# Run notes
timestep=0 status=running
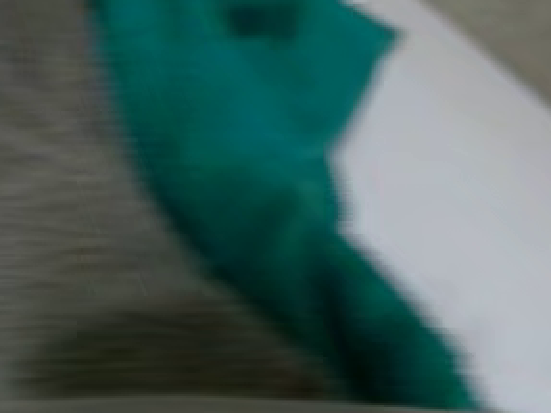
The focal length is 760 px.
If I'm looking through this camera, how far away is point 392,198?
19.2 inches
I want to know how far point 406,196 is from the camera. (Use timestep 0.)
19.5 inches
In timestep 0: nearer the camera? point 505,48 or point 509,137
point 509,137
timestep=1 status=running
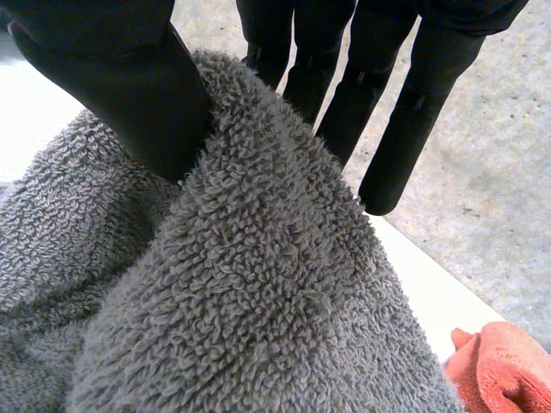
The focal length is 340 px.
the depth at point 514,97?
20.7 inches
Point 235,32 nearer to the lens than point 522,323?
nope
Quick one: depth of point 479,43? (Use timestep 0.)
29.9 inches
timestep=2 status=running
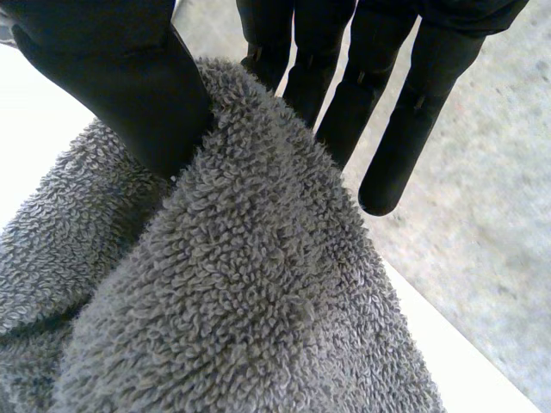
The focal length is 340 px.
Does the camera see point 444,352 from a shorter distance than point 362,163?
yep
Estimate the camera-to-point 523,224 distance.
21.4 inches
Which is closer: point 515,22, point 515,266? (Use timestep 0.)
point 515,266
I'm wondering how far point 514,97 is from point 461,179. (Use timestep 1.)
5.7 inches
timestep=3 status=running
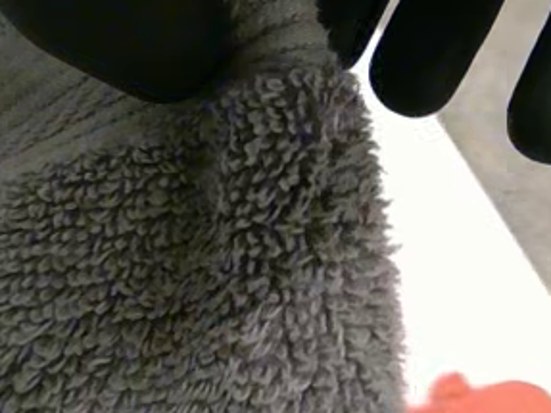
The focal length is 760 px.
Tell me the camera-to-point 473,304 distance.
22.2 inches
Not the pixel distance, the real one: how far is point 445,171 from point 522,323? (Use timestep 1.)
11.4 inches
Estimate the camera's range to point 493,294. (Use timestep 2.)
22.4 inches
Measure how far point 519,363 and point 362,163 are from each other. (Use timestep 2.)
17.0 inches
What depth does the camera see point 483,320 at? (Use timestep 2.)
22.8 inches
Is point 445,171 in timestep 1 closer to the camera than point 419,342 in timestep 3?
nope
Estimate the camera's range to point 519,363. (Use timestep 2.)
21.9 inches
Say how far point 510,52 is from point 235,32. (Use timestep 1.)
20.3 inches
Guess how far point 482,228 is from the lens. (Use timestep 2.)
22.6 inches
